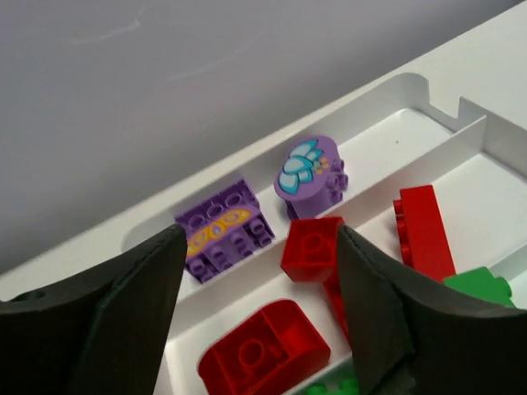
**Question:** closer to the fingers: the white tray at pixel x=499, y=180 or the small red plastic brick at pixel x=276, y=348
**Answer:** The small red plastic brick.

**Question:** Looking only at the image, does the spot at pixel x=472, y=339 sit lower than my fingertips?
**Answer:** Yes.

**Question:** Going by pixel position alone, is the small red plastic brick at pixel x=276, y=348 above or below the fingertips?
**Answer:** In the 2D image, the small red plastic brick at pixel x=276, y=348 is below the fingertips.

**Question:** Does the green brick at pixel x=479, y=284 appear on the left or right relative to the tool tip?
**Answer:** I'd say right.

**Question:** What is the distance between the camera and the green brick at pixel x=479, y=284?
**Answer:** The depth is 145 mm.

